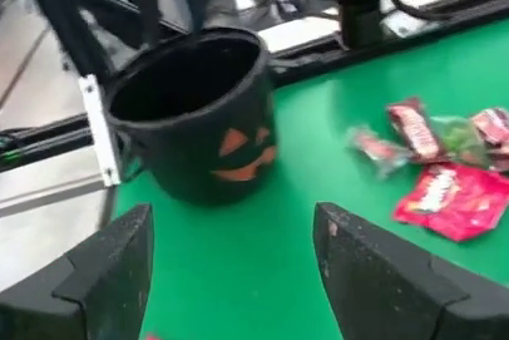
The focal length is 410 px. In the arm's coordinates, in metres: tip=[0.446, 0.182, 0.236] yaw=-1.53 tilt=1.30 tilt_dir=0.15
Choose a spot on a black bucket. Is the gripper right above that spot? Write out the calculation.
Black bucket: at (198, 118)
Going straight down, the gripper lands: below the picture
Error right in the picture ~ -0.045 m
Error up in the picture ~ 0.207 m
Picture right, in the arm's axes = (cos(yaw), sin(yaw)) = (cos(-1.53), sin(-1.53)) = (0.041, -0.999)
Picture up, in the arm's axes = (-sin(yaw), cos(yaw)) = (0.999, 0.041)
Move = error right * picture right + error up * picture up = -0.045 * (0.041, -0.999) + 0.207 * (0.999, 0.041) = (0.205, 0.053) m
New position = tip + move = (0.446, 0.182) + (0.205, 0.053) = (0.651, 0.235) m
Distance to move = sqrt(0.205**2 + 0.053**2) = 0.212 m
Lined up (within 0.02 m)? 0.212 >= 0.02, so no
